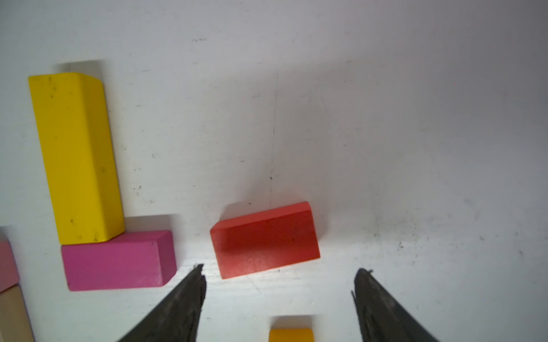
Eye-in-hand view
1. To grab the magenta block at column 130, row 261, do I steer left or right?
left
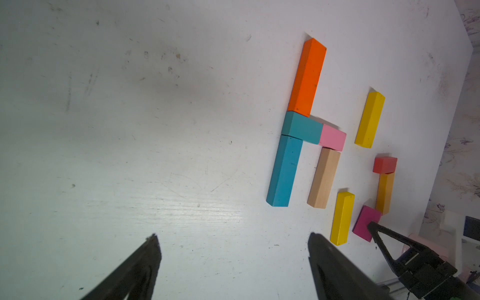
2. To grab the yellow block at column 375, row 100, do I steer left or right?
right
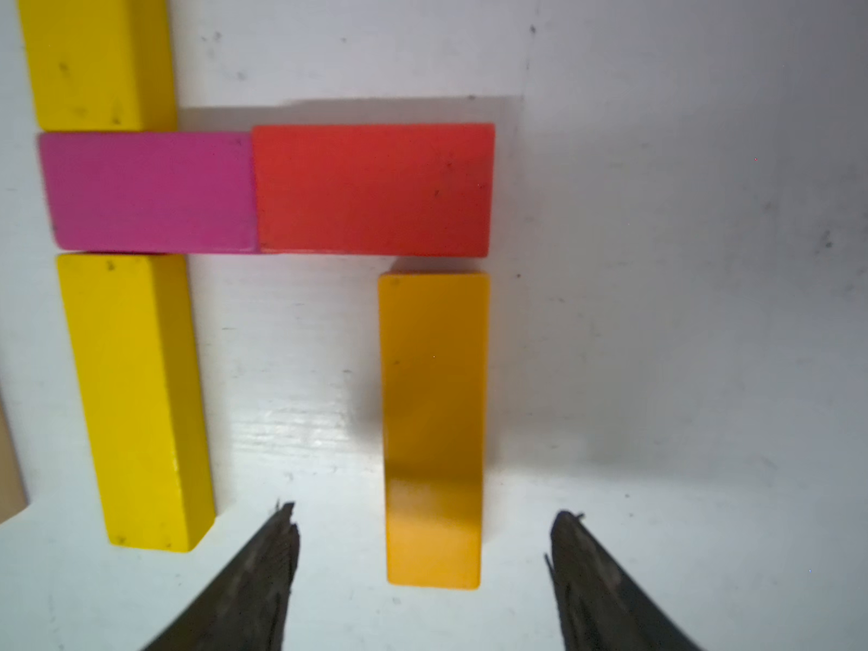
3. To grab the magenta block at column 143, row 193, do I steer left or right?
left
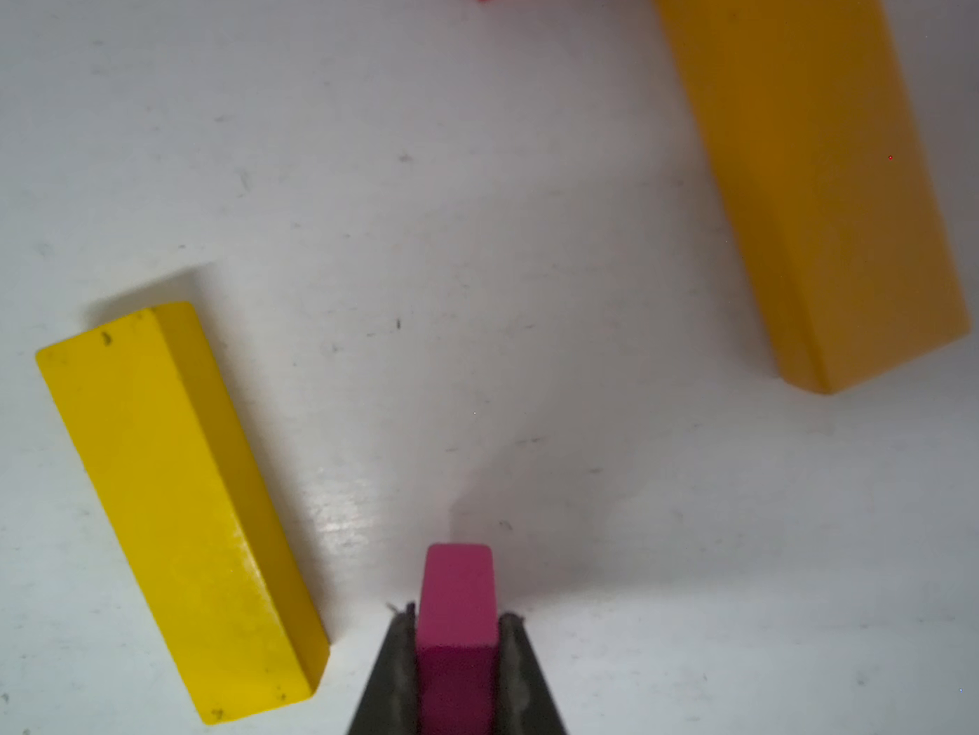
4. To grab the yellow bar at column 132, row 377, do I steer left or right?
left
